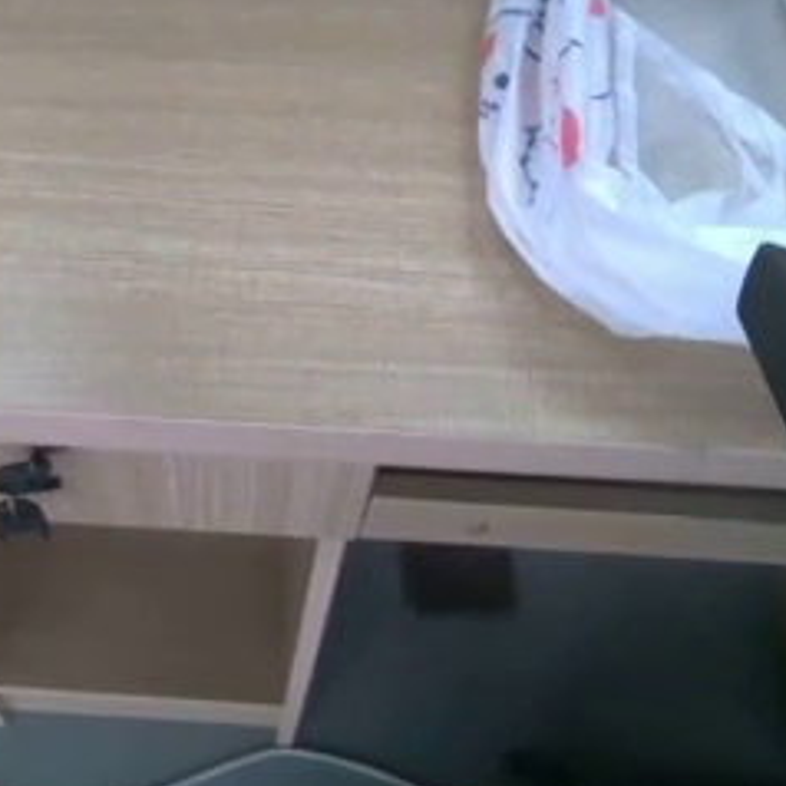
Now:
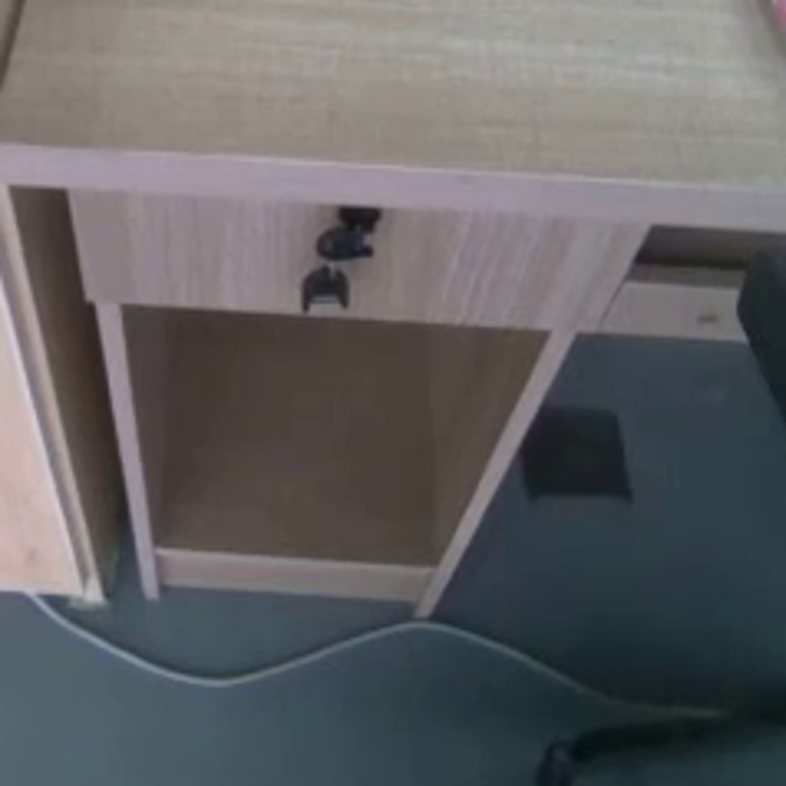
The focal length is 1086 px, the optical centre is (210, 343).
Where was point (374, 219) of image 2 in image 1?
[51, 458]
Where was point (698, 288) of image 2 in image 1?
[460, 504]
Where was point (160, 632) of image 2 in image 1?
[6, 764]
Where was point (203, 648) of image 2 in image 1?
[50, 781]
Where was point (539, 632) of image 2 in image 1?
[411, 760]
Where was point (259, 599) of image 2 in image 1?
[113, 725]
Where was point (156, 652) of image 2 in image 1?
out of view
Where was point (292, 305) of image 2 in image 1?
[7, 516]
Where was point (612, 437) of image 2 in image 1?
hidden
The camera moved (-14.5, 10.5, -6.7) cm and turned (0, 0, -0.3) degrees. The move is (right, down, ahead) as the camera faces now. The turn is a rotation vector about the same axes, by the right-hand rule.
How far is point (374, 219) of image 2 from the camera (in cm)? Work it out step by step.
Same point in image 1: (51, 458)
Lens distortion: small
Without the rotation = (51, 458) rotated by (0, 0, 0.3) degrees = (50, 457)
Shift in x = 50 − 374 = -324 px
Pixels from centre = 50 − 210 = -160 px
Depth = (focal length × move right − pixels from centre × move ahead) / shift = (1086 × (-14.5) − (-160) × (-6.7)) / (-324) = (-15747 − 1072) / (-324) = -16819 / (-324) = 51.9 cm
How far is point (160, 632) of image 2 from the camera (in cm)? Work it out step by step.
Same point in image 1: (6, 764)
Lens distortion: small
Without the rotation = (6, 764) rotated by (0, 0, 0.3) degrees = (4, 763)
Shift in x = 4 − 160 = -156 px
Pixels from centre = 4 − 210 = -206 px
Depth = (focal length × move right − pixels from centre × move ahead) / shift = (1086 × (-14.5) − (-206) × (-6.7)) / (-156) = (-15747 − 1380.2) / (-156) = -17127.2 / (-156) = 109.8 cm
